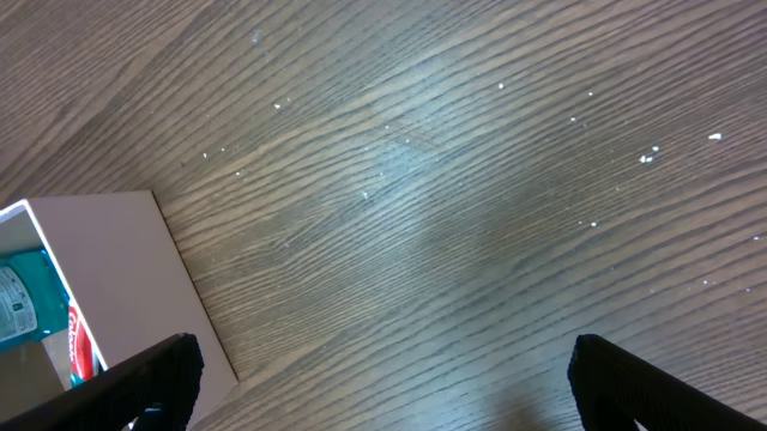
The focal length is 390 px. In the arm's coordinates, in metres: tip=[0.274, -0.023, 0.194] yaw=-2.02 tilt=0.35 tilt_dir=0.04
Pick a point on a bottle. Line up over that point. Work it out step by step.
Bottle: pixel (32, 293)
Going straight down, the gripper lands at: (426, 228)
Error right in the image: about -0.329 m
Error up in the image: about -0.062 m
Image right, in the arm's axes = (cos(yaw), sin(yaw)) = (cos(-2.02), sin(-2.02)) = (-0.434, -0.901)
Image up, in the arm's axes = (-sin(yaw), cos(yaw)) = (0.901, -0.434)
Move = error right * image right + error up * image up = -0.329 * (-0.434, -0.901) + (-0.062) * (0.901, -0.434) = (0.087, 0.323) m
New position = tip + move = (0.274, -0.023) + (0.087, 0.323) = (0.361, 0.300) m
Length of the move = sqrt(0.087^2 + 0.323^2) = 0.335 m
Lined up before moving (within 0.02 m)? 0.335 >= 0.02, so no
